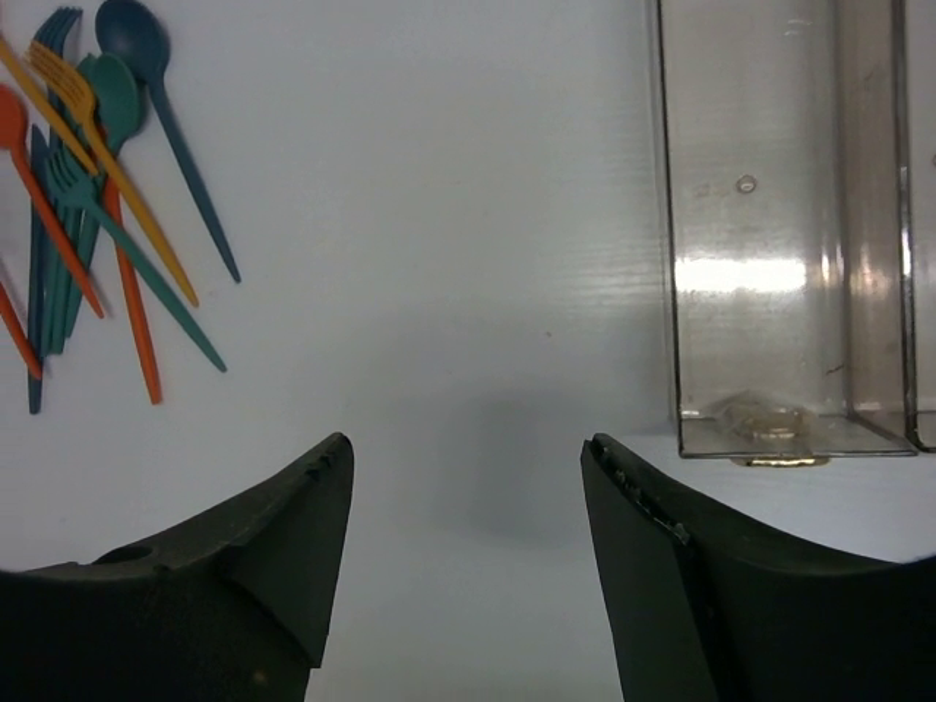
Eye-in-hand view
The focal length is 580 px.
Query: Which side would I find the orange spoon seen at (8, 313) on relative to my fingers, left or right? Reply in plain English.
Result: Going by the photo, left.
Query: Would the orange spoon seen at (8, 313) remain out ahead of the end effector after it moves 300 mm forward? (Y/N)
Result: N
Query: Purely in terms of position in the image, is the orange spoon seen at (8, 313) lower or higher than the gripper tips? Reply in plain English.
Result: The orange spoon seen at (8, 313) is higher in the image.
